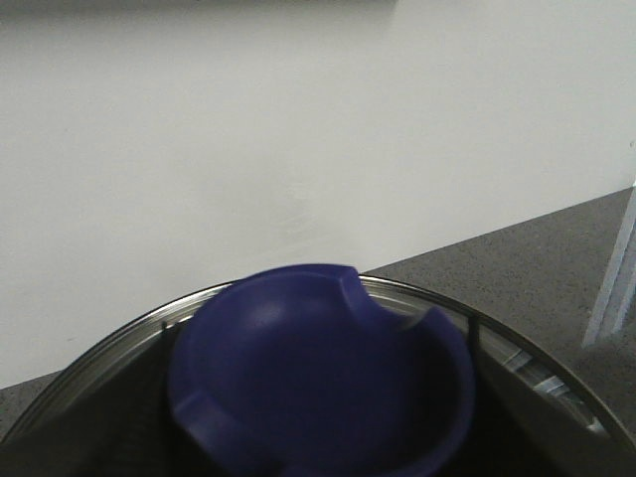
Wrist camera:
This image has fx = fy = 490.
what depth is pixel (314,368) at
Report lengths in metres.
~0.109 metres

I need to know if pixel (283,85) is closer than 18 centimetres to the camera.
no

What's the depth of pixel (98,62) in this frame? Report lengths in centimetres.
~30.9 centimetres

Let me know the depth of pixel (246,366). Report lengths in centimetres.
~10.7 centimetres

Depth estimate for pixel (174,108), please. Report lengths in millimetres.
~342 millimetres

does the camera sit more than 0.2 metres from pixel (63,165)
yes

